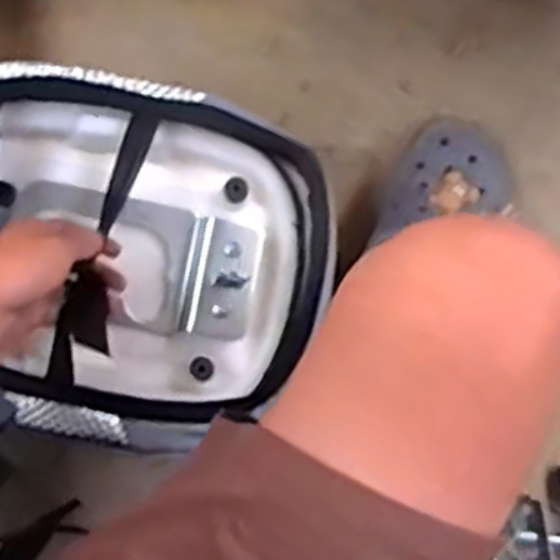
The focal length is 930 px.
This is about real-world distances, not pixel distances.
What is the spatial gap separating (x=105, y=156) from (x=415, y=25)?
0.326 m

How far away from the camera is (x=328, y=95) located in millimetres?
853

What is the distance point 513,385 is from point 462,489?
44mm

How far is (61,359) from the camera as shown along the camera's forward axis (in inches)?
25.92

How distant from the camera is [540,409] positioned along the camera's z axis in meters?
0.376

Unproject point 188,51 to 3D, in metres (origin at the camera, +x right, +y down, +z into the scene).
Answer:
(-0.084, -0.212, 0.850)

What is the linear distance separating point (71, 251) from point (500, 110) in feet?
1.480

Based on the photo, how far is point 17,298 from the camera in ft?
1.879

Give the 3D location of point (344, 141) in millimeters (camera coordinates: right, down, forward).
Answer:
(59, -128, 864)

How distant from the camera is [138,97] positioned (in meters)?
0.692

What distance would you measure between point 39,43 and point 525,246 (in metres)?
0.606

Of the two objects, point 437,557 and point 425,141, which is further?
point 425,141

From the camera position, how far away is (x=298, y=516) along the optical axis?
14.73 inches

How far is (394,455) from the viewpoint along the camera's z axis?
14.14 inches

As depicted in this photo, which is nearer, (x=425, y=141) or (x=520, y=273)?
(x=520, y=273)

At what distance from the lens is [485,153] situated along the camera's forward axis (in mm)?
805

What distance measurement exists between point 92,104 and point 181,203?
0.103 m

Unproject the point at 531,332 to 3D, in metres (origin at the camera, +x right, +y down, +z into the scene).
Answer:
(0.096, 0.020, 0.367)

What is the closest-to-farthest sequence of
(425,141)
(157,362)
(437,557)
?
(437,557), (157,362), (425,141)

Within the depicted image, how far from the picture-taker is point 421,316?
1.199ft

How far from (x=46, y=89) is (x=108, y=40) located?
8.45 inches

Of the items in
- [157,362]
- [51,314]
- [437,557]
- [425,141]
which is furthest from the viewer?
[425,141]

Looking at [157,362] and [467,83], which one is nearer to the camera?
[157,362]
